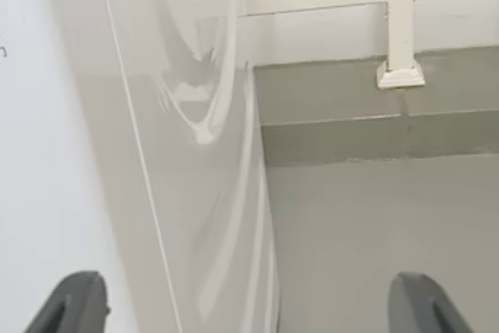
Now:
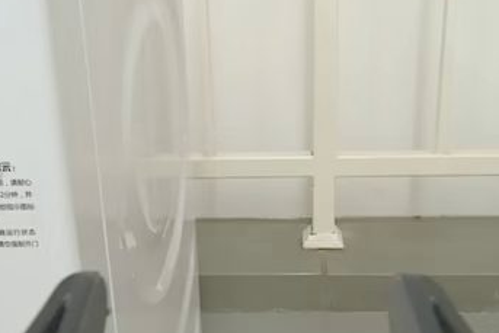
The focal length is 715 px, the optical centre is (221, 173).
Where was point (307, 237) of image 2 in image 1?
[383, 75]
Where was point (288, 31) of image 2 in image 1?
out of view
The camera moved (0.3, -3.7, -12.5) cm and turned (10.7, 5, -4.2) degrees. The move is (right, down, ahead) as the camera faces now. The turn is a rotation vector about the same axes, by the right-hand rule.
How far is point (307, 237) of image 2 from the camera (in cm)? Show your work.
In image 1: (383, 75)
Lens distortion: small
Without the rotation = (383, 75) rotated by (-10.7, -5, 4.2) degrees = (319, 219)
Shift in y = 219 − 237 = -18 px
Pixels from centre = 219 − 173 = 46 px
Depth = (focal length × move down − pixels from centre × move ahead) ÷ shift = (715 × (-3.7) − 46 × (-12.5)) ÷ (-18) = (-2645.5 − (-575)) ÷ (-18) = -2070.5 ÷ (-18) = 115.0 cm
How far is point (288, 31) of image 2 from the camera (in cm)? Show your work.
In image 1: out of view, so can't triangulate
Depth ≈ 115.8 cm
